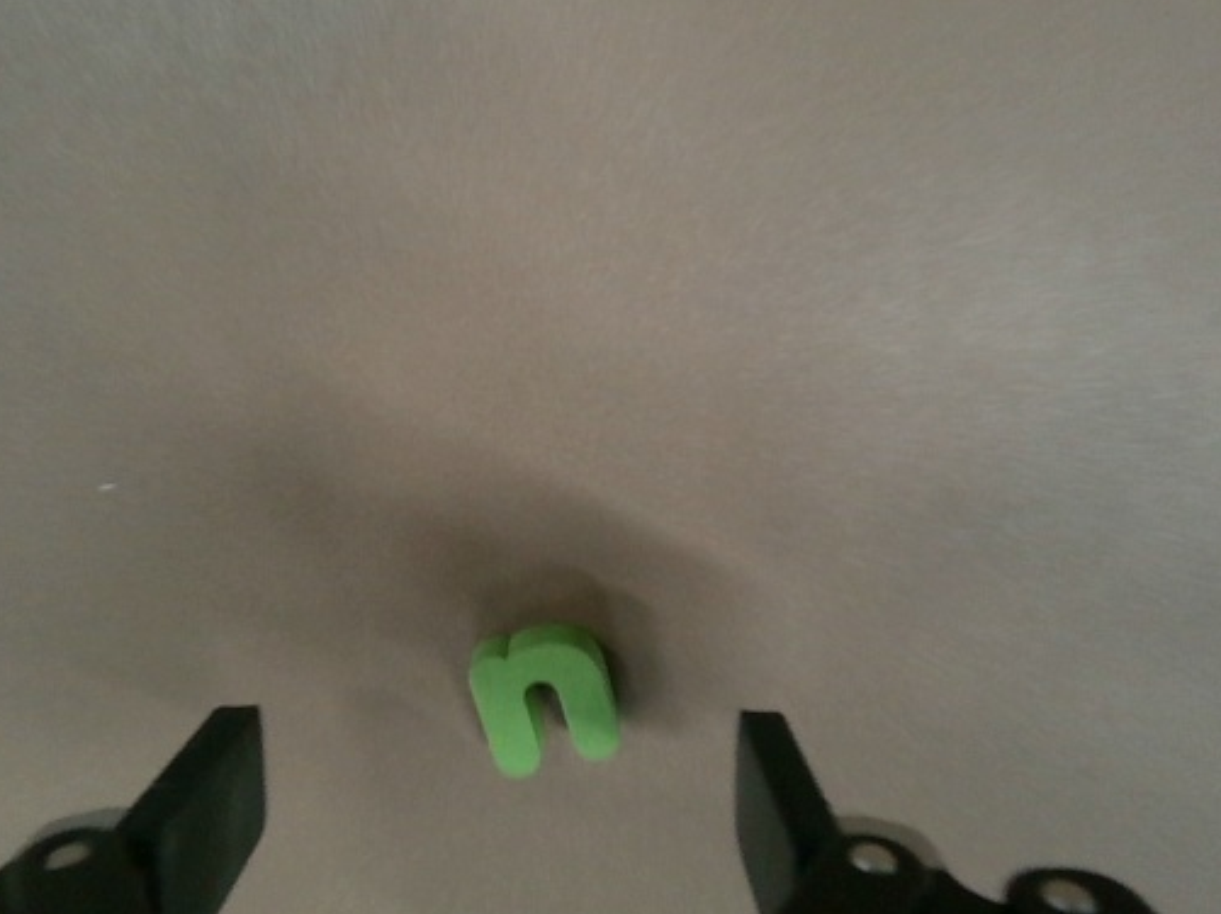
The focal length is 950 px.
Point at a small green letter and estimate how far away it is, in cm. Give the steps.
Location: (563, 657)
Edge pixels: (480, 715), (610, 683)
Size in the image = sqrt((610 - 480)**2 + (715 - 683)**2) = 134 px
Real size ~ 2.3 cm
Depth = focal length * real size / size in the image = 950 * 2.3 / 134 = 16.3 cm
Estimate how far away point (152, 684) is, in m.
0.171
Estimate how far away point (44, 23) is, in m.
0.147
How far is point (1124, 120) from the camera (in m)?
0.144
